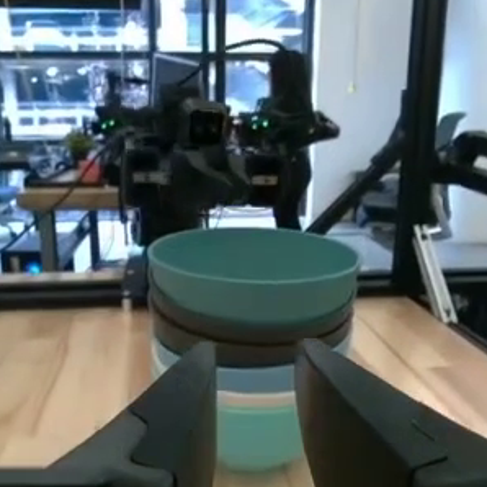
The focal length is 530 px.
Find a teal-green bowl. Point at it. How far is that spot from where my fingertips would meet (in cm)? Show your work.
Where the fingertips would meet: pixel (254, 364), depth ≈ 11.0 cm
Teal-green bowl: pixel (244, 260), depth ≈ 44.1 cm
Ahead = object depth - fingertip depth = 44.1 - 11.0 = 33.1 cm
Right of the fingertips ≈ 2.3 cm
Down from the fingertips ≈ -2.8 cm
Straight-line distance = √(ahead² + right² + down²) = √(33.1² + 2.3² + (-2.8)²) = 33.3 cm
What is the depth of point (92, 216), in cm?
322.3
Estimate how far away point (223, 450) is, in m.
0.362
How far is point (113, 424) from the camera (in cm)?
6.9
